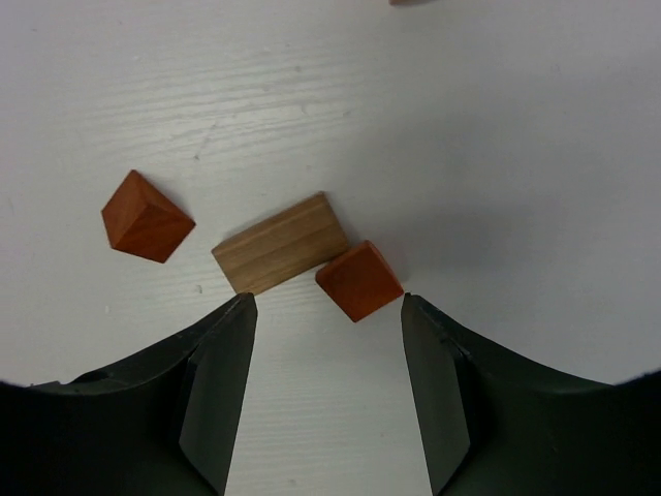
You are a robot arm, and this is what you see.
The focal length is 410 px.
**Question:** For a two-finger grasp, how wide is the tan wooden block @ (304, 237), in cm? Digits only.
**Answer:** 3

**Question:** How far away does the orange-red block @ (148, 226) sit from the point where this was shot, in cm? Digits only.
**Answer:** 19

**Question:** If you measured the tan wooden block @ (304, 237) with a tape, what would you get along its longest side, in cm? Digits only.
**Answer:** 6

**Question:** Estimate the small orange block @ (358, 279)'s real width, not how big it looks in the image. I need it in cm. Digits only.
**Answer:** 3

